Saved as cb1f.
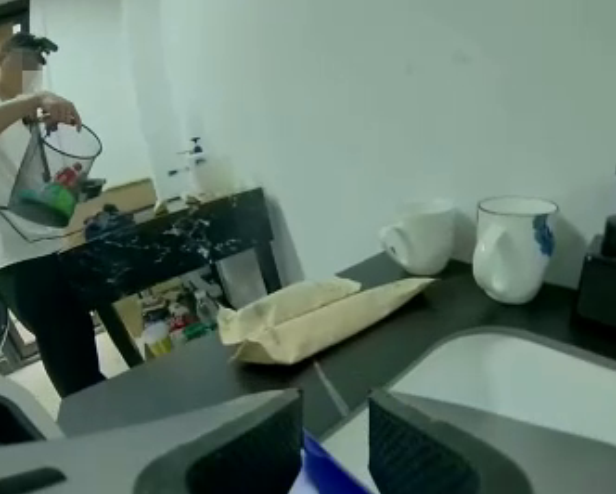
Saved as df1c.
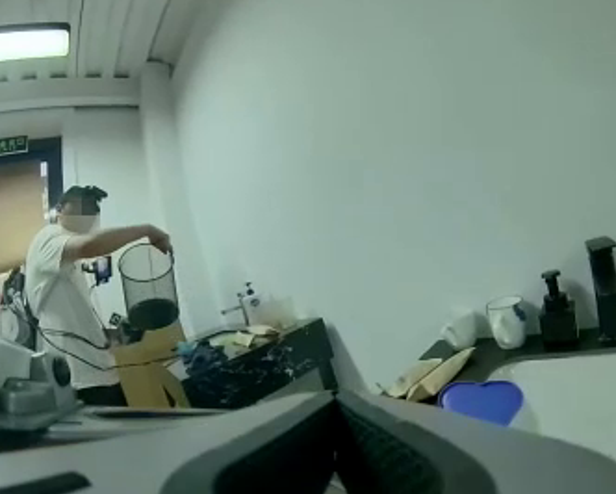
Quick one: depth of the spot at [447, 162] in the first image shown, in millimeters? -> 304
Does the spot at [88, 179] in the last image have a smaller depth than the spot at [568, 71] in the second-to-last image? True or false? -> False
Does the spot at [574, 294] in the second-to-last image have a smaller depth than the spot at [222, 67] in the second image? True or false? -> True
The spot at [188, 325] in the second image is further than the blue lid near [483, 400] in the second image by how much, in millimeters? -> 1386
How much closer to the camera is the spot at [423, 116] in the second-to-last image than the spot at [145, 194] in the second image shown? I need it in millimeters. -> 1620
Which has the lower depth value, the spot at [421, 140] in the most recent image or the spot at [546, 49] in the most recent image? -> spot at [546, 49] in the most recent image
